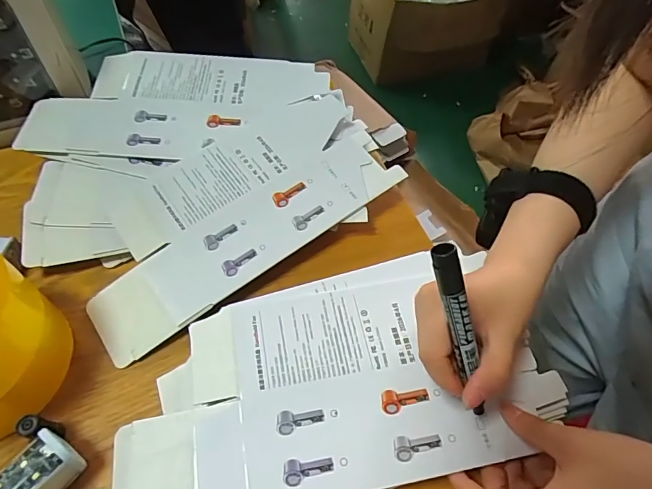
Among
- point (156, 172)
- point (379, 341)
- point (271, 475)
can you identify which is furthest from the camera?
point (156, 172)

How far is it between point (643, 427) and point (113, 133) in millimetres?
576

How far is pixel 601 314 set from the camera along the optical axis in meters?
0.440

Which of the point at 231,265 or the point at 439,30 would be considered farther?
the point at 439,30

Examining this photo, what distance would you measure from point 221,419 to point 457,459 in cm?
15.4

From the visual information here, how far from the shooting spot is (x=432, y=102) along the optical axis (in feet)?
5.602

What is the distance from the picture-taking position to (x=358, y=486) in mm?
272

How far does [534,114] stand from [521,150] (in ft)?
0.436

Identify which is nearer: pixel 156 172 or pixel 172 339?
pixel 172 339

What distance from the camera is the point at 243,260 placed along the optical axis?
37.0 cm

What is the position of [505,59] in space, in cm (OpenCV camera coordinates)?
(71.7, -73.7, 175.9)

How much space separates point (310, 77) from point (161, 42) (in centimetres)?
101.9

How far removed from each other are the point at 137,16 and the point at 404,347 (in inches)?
55.60

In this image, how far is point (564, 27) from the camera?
172.4 centimetres

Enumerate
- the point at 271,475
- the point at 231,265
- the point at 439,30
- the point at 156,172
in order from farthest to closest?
the point at 439,30, the point at 156,172, the point at 231,265, the point at 271,475

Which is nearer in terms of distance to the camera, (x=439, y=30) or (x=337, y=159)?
(x=337, y=159)

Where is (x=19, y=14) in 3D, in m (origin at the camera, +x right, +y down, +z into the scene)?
(-0.270, -0.202, 0.389)

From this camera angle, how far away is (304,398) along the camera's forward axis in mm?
298

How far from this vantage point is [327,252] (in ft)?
1.315

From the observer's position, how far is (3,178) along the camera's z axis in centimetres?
43.6

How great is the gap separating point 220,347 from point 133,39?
3.899 ft

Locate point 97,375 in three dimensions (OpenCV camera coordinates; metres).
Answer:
(-0.172, 0.098, 0.332)

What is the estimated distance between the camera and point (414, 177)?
1009 mm
